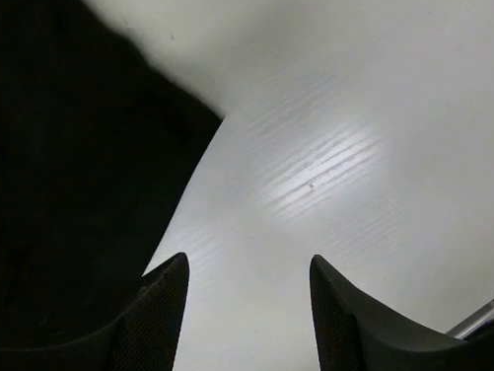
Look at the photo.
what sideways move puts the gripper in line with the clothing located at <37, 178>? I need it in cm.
Left by 11.8 cm

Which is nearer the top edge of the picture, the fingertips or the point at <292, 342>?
The fingertips

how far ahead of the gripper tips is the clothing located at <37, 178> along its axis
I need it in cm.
6.8 cm

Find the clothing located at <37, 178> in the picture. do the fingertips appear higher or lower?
Lower

